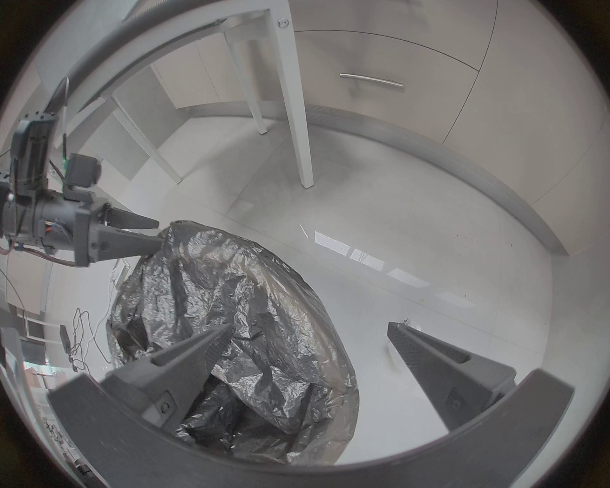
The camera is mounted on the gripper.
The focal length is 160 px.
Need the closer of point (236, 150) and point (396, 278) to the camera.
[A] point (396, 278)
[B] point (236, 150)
[A]

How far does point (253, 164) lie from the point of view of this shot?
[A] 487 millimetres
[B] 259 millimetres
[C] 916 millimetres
[A]

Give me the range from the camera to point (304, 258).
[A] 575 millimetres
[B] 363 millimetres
[B]

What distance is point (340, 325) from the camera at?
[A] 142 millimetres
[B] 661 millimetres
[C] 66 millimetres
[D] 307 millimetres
[D]

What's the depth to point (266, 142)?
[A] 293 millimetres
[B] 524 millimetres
[B]

